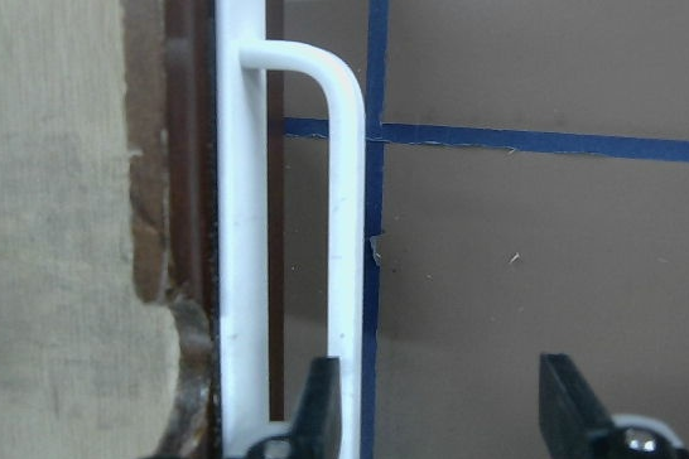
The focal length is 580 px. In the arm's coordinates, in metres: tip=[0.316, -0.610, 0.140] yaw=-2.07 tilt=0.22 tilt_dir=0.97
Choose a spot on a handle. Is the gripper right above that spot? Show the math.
Handle: pixel (348, 247)
Where the gripper would land: (480, 267)
Offset right in the picture ≈ -0.020 m
Offset up in the picture ≈ 0.041 m
Picture right, in the arm's axes = (cos(yaw), sin(yaw)) = (cos(-2.07), sin(-2.07)) = (-0.479, -0.878)
Picture up, in the arm's axes = (-sin(yaw), cos(yaw)) = (0.878, -0.479)
Move = offset right × picture right + offset up × picture up = -0.020 × (-0.479, -0.878) + 0.041 × (0.878, -0.479) = (0.046, -0.002) m
Goal = tip + move = (0.316, -0.610) + (0.046, -0.002) = (0.362, -0.612) m
Distance to move = √(0.046² + (-0.002)²) = 0.046 m
Lined up (within 0.02 m)? 0.046 ≥ 0.02, so no
